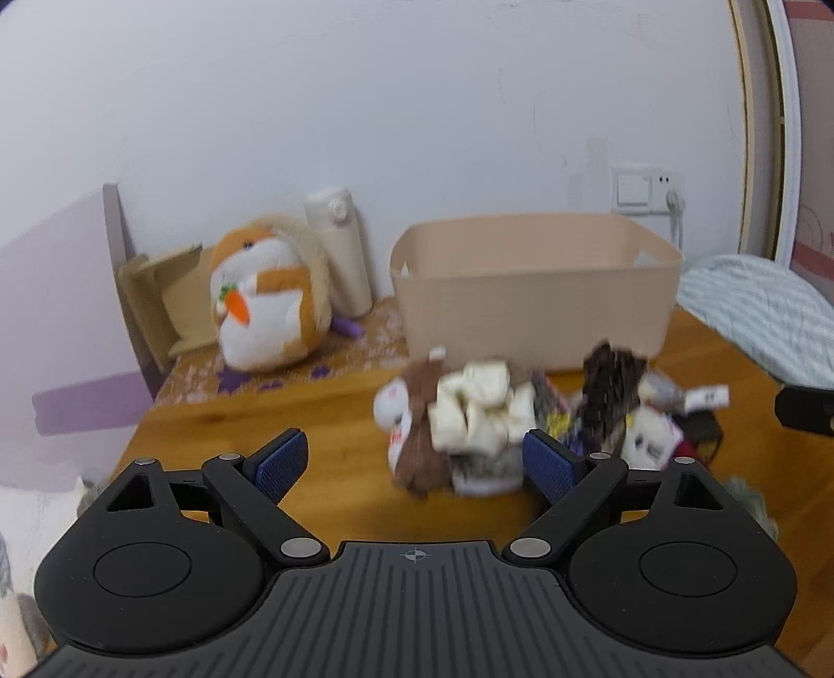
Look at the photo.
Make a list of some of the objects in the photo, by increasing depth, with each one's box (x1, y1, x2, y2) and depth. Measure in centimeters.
white plush toy: [621, 406, 684, 470]; 23.5 cm
brown and white plush toy: [374, 349, 451, 498]; 28.4 cm
beige plastic box: [390, 213, 683, 370]; 31.9 cm
orange and white plush toy: [210, 215, 331, 372]; 39.8 cm
white bottle: [304, 188, 372, 318]; 46.7 cm
beige plastic box: [117, 245, 217, 372]; 51.9 cm
white plug: [666, 188, 685, 252]; 56.2 cm
white wall socket: [611, 164, 685, 215]; 56.3 cm

